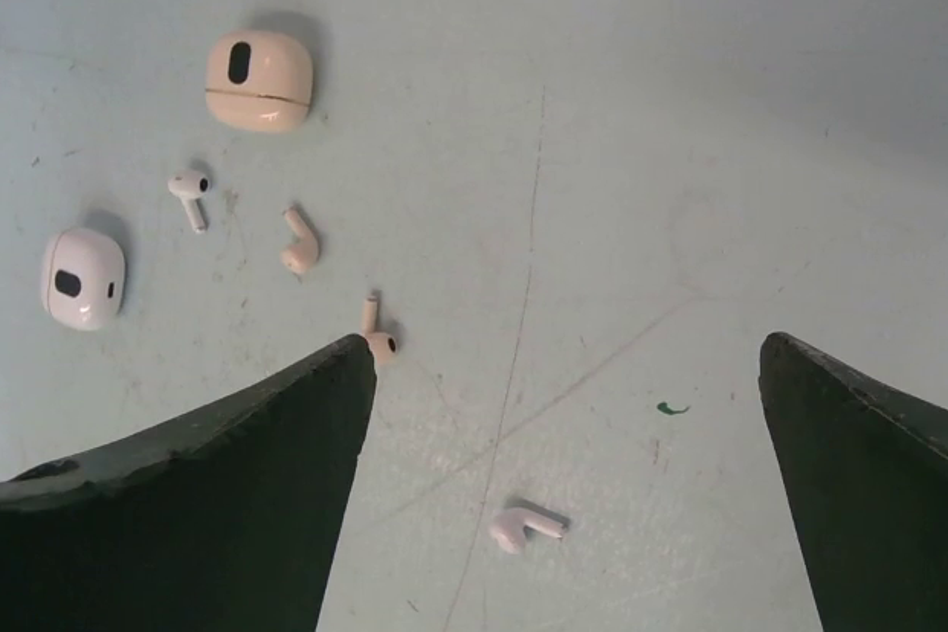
Query: the white charging case at pixel (81, 295) broader than 0.8 inches
True or false?
Result: True.
Query: Please tell me the depth of the white earbud at pixel (301, 251) as seen from the camera.
Result: ~11.9 inches.
Query: Please report the distance between the lens and the white charging case at pixel (81, 295).
Result: ~13.4 inches.
